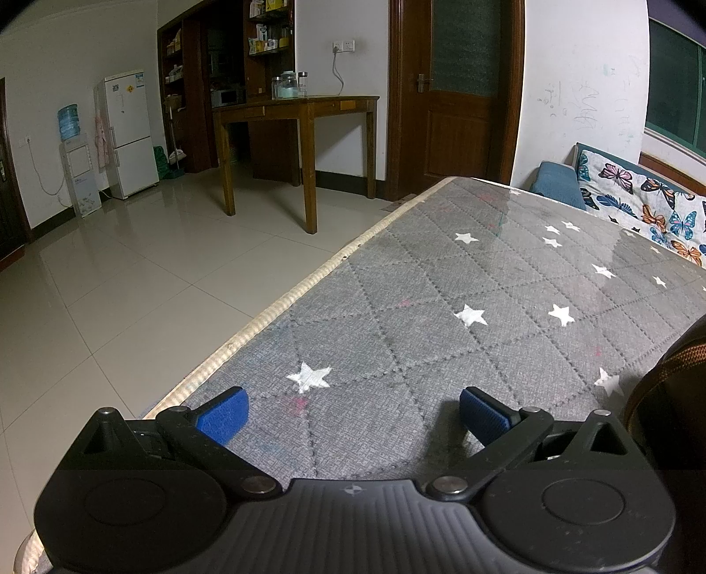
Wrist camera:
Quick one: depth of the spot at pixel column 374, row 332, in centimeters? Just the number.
19.4
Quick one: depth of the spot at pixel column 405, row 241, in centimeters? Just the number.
29.2
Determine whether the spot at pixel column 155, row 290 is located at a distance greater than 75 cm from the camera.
Yes.
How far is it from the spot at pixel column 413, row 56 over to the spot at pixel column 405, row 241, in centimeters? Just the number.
212.0
